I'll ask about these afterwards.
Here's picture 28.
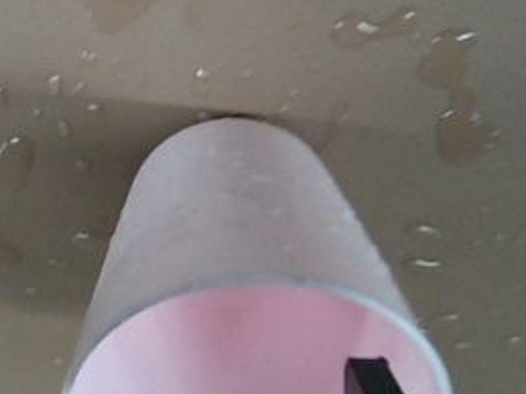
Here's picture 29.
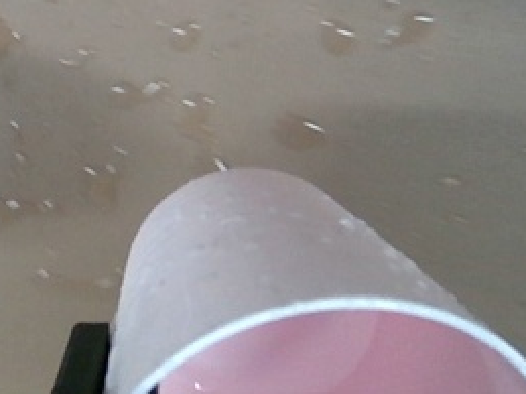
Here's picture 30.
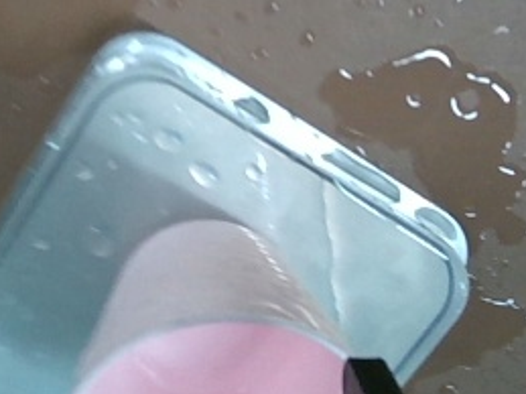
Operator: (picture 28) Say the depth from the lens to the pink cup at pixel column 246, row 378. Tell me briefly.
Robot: Somewhere near 213 millimeters.
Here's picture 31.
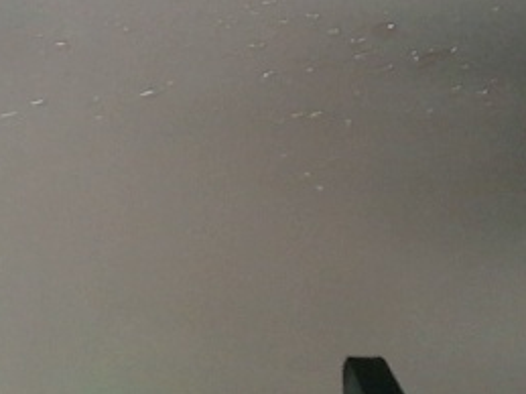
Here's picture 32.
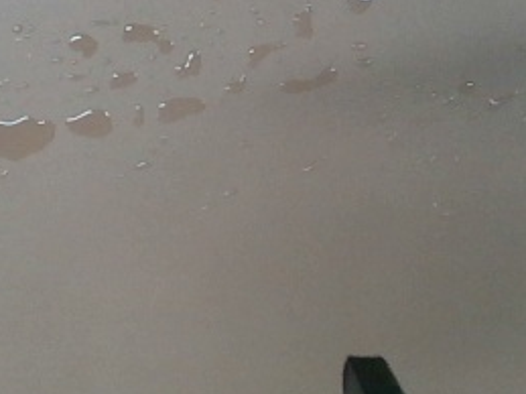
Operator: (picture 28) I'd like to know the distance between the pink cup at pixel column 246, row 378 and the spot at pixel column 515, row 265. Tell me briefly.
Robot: ~97 millimeters
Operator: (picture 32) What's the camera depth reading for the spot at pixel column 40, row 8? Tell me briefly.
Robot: 551 millimeters.
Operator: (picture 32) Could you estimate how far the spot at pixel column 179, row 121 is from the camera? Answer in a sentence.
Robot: I'd say 593 millimeters.
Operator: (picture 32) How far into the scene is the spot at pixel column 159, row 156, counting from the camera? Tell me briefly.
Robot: 602 millimeters from the camera.
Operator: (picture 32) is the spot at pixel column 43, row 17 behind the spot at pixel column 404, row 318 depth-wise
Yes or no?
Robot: no
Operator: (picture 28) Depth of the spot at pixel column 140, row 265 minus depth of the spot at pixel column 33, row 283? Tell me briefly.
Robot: Something like -87 millimeters.
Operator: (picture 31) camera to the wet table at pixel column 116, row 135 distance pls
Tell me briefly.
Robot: Somewhere near 445 millimeters.
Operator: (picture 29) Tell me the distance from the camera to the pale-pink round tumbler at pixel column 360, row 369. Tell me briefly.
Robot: Roughly 209 millimeters.
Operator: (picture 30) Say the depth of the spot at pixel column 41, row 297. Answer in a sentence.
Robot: It's roughly 255 millimeters from the lens.
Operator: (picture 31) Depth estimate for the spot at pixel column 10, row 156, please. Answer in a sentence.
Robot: I'd say 453 millimeters.
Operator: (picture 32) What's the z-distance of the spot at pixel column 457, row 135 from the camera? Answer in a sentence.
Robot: The camera is 620 millimeters from the spot at pixel column 457, row 135.
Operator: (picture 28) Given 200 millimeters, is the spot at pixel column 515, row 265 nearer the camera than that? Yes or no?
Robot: no
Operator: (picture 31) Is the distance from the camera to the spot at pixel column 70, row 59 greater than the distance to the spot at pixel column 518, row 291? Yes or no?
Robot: no
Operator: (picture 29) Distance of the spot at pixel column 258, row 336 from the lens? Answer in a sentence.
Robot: That's 214 millimeters.
